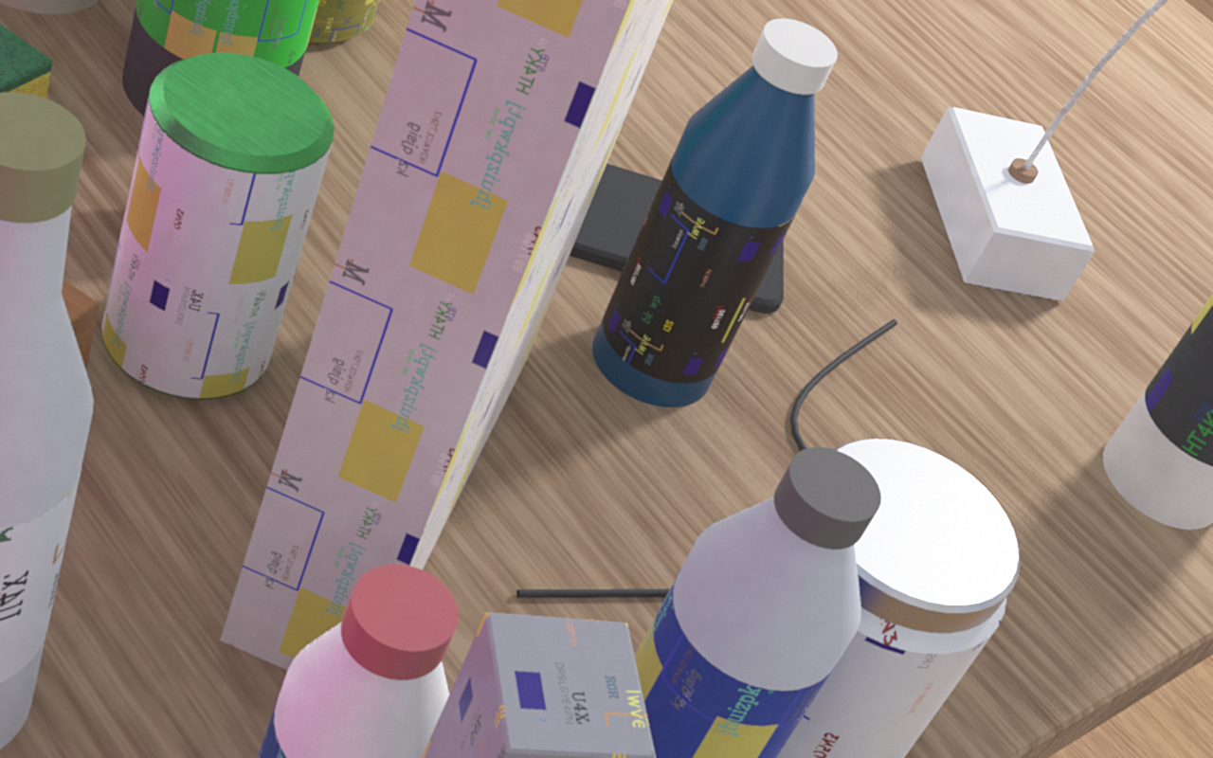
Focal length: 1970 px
The bottle at [716, 223] and the can at [214, 224] are 0.199 m apart.
In the comparison between the spot at [609, 58] and the can at [214, 224], the closer to the camera is the spot at [609, 58].
Seen from the camera, the spot at [276, 23] lies at a depth of 0.837 m.
Looking at the spot at [419, 617] and the bottle at [716, 223], the one further back is the bottle at [716, 223].
Of the spot at [50, 205] and the spot at [624, 221], the one farther from the camera is the spot at [624, 221].
